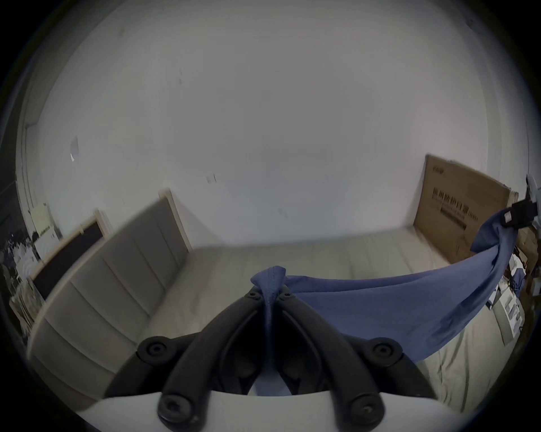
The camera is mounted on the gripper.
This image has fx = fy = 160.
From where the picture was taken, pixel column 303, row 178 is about 73cm away.
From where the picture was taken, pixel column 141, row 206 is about 81cm away.
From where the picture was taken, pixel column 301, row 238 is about 88cm away.
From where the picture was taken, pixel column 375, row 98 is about 53cm away.
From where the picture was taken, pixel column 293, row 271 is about 66cm away.
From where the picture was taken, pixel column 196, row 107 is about 58cm away.
